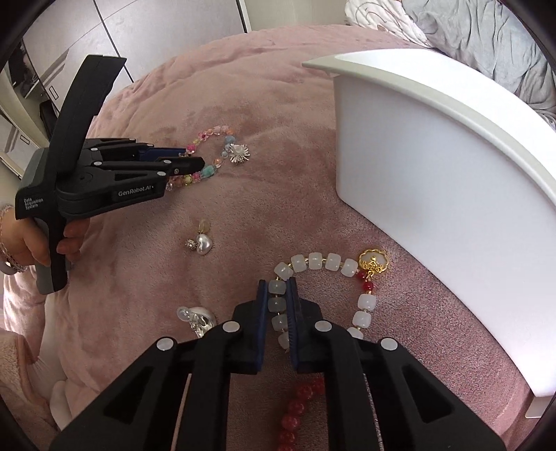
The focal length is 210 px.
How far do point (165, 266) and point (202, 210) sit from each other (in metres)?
0.05

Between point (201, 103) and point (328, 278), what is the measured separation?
0.896ft

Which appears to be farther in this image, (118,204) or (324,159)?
(324,159)

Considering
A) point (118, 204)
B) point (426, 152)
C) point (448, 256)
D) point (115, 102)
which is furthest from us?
point (115, 102)

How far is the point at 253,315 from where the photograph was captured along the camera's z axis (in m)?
0.09

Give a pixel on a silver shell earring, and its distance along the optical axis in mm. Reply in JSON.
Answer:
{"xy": [199, 318], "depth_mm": 116}

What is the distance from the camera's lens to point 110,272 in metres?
0.14

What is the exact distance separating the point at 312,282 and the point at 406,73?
0.572 ft

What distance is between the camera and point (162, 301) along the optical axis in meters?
0.13

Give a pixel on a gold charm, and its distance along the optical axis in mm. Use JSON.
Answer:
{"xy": [373, 261], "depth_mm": 119}

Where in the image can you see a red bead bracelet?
(299,402)

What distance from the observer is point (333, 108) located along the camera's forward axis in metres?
0.21

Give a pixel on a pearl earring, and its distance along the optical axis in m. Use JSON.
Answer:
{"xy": [200, 242], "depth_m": 0.138}

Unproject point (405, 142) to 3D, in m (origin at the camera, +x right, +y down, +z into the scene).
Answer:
(0.050, -0.035, 0.068)

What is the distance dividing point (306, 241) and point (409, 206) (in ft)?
0.22

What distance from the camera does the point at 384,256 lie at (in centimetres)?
12.0

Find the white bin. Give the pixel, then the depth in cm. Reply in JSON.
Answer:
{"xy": [452, 167], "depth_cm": 5.5}

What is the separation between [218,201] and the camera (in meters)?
0.16

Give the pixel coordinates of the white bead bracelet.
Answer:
[323,260]

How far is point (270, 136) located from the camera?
0.609 ft

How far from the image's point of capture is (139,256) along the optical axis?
146mm

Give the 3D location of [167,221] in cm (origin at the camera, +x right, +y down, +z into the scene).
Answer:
(-8.9, -0.7, 15.6)
